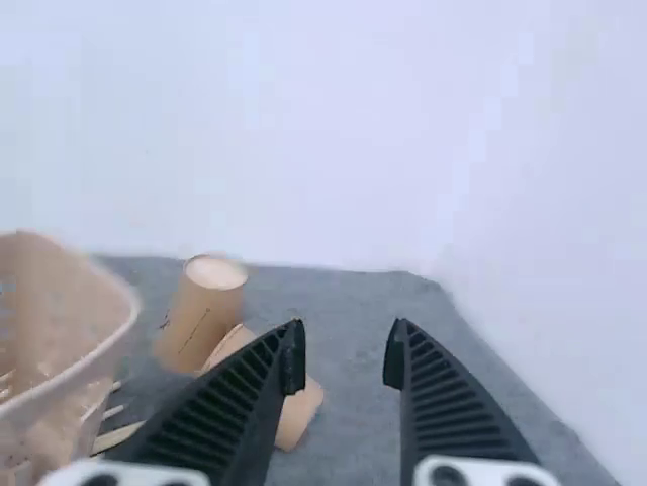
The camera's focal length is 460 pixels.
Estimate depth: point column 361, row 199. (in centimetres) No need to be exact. 67 cm
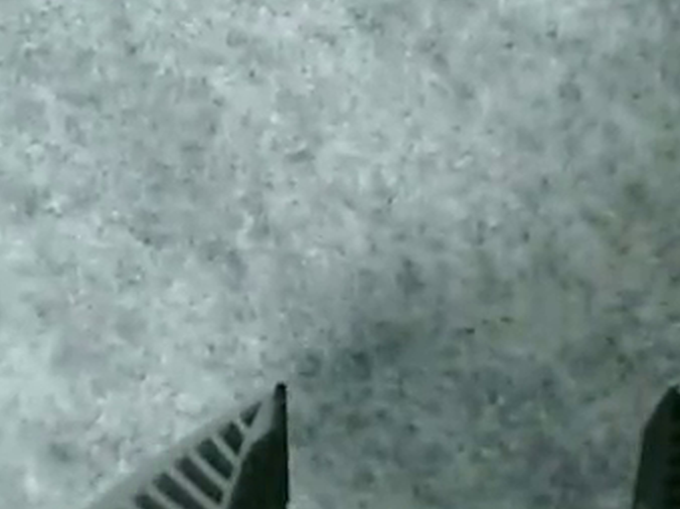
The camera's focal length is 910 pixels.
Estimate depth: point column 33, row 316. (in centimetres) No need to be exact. 14 cm
